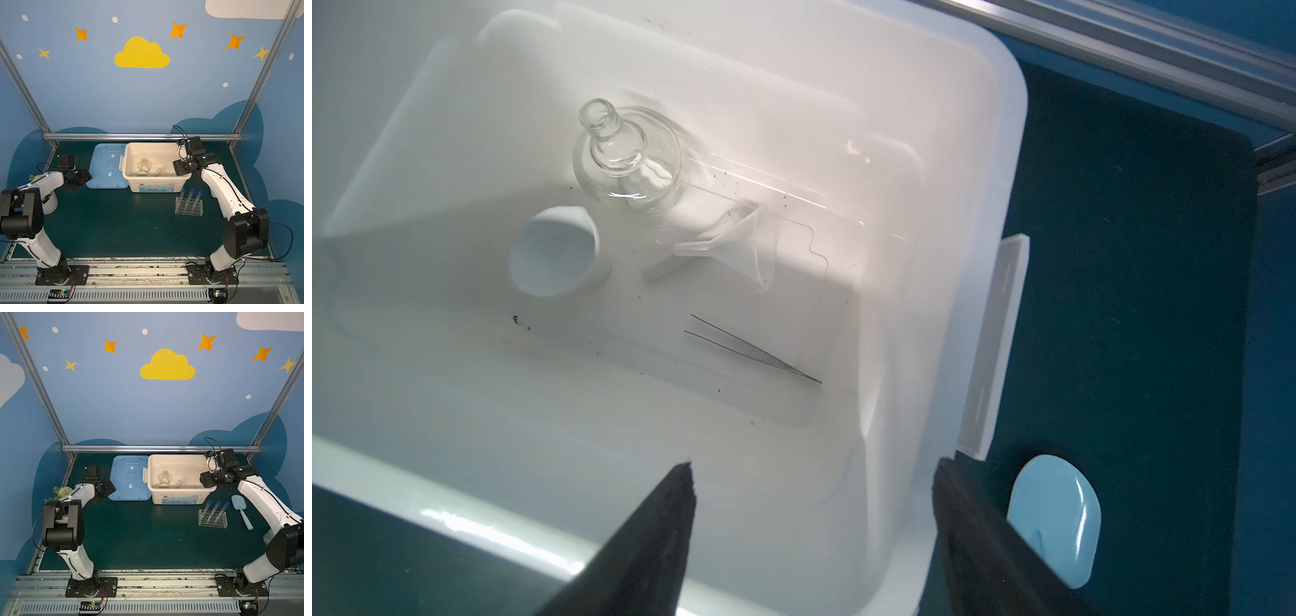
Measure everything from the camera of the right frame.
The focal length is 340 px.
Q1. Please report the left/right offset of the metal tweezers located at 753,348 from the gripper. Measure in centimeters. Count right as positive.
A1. -4.1

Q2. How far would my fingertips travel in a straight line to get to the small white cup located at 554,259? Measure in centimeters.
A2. 23.6

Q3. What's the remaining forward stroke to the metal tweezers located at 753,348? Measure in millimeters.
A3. 174

